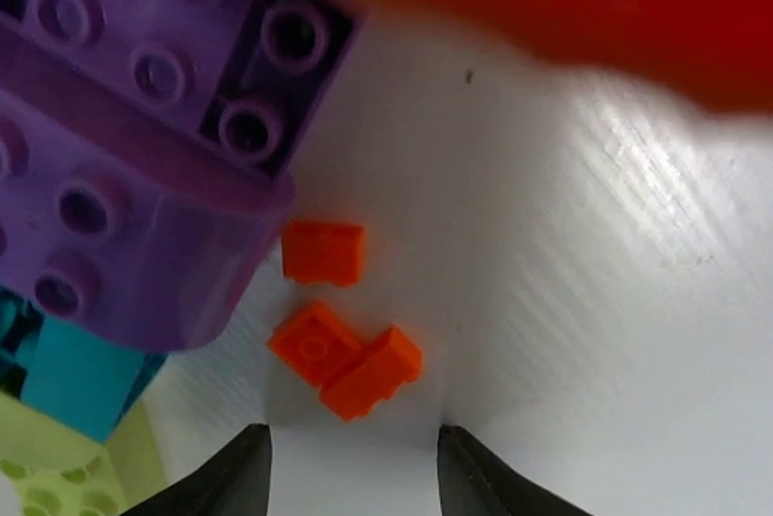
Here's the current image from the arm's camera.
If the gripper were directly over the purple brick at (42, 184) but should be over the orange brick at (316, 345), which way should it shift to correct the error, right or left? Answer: Right.
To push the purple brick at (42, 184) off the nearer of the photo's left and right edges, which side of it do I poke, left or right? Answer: Right.
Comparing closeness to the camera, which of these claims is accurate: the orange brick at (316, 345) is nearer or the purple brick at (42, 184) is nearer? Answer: The purple brick is nearer.
